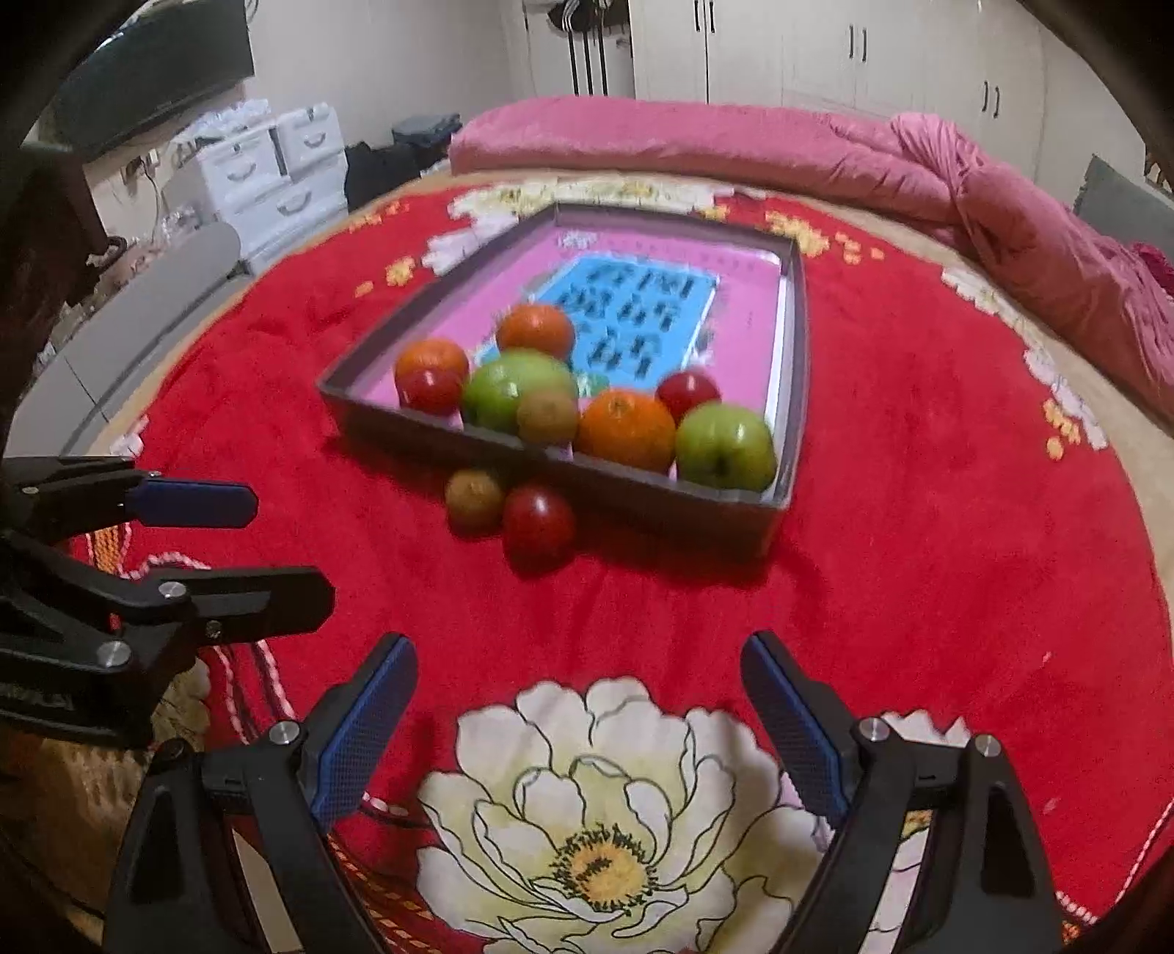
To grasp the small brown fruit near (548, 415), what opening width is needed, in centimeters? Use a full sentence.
The breadth of the small brown fruit near (548, 415) is about 2 centimeters.

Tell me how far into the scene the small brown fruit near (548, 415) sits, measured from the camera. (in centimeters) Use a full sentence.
The small brown fruit near (548, 415) is at a depth of 16 centimeters.

